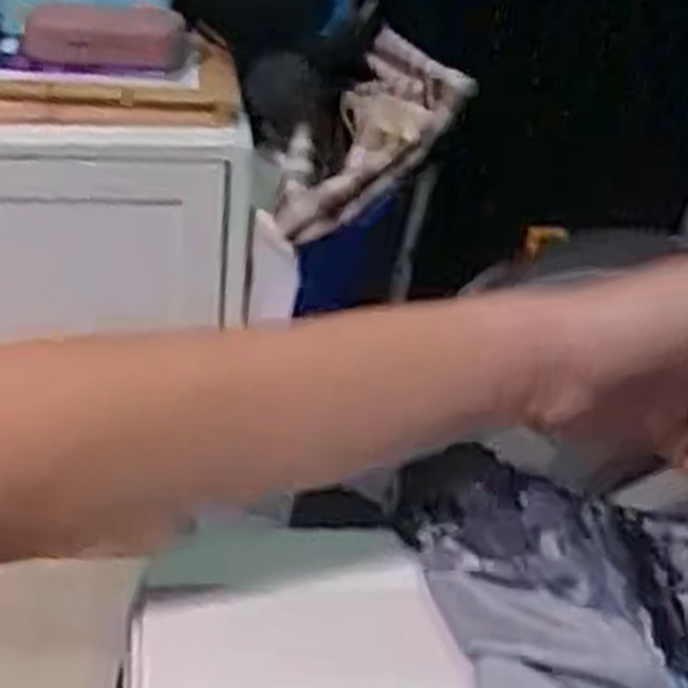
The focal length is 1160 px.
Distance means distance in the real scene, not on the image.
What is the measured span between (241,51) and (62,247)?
11.64 inches

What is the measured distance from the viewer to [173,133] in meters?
1.139

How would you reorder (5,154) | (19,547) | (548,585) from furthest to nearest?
(5,154), (548,585), (19,547)

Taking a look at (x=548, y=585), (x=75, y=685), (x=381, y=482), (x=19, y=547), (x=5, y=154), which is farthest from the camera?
(x=75, y=685)

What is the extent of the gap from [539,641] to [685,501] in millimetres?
106

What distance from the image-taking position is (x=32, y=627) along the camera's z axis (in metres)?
1.364

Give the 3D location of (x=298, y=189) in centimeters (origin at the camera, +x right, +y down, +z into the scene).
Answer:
(-4.5, -15.2, 114.1)

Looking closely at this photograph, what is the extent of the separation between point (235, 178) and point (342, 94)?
0.653 ft

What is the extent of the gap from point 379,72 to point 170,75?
241 millimetres

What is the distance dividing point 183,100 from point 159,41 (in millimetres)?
124

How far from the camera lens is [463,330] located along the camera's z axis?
44.1 centimetres

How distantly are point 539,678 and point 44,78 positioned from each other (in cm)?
84.7

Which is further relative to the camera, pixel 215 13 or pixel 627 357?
pixel 215 13

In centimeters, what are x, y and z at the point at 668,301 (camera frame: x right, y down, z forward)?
(11.7, -1.5, 43.7)

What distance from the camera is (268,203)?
1174 millimetres

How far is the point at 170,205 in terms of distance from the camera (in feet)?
3.782

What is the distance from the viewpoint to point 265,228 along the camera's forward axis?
1141 mm

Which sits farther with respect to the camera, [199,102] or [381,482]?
[199,102]

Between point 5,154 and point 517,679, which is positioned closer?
point 517,679

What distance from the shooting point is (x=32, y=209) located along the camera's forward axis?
1.142m

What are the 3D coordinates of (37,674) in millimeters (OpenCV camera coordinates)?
(-361, 389, 1342)

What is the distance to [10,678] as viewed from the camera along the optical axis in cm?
134.2

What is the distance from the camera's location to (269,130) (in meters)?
1.247
